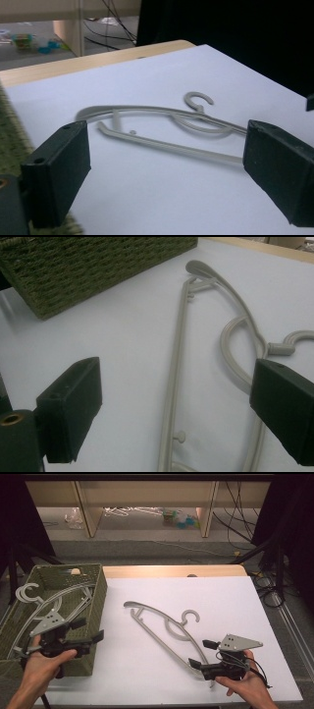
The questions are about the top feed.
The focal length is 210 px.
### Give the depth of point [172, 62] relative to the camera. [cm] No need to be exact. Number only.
58

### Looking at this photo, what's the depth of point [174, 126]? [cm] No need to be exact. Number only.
39

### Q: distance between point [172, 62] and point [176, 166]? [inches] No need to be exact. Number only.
13

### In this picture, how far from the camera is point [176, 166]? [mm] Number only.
321

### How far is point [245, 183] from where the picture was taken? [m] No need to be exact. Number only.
0.32

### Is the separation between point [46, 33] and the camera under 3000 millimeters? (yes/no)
Yes

